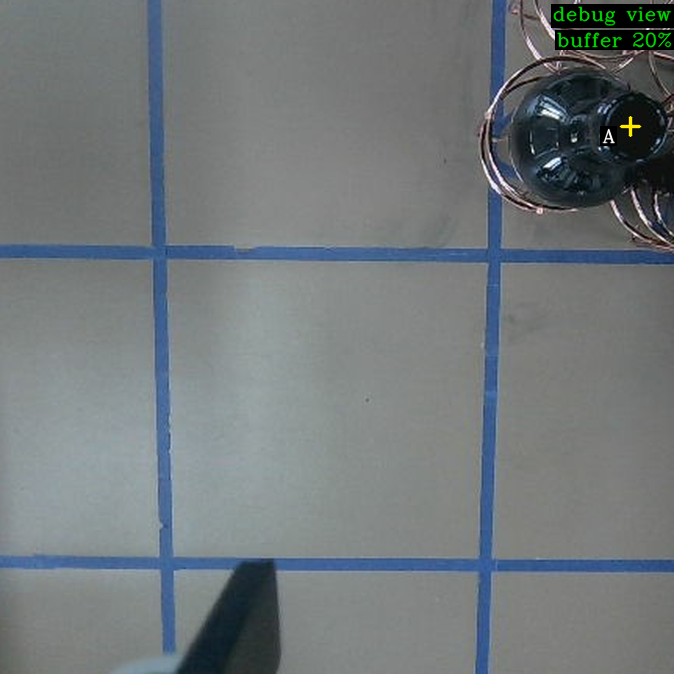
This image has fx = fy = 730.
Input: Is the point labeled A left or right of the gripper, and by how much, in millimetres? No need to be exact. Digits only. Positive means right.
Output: +61
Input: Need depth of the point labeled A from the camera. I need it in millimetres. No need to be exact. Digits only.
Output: 278
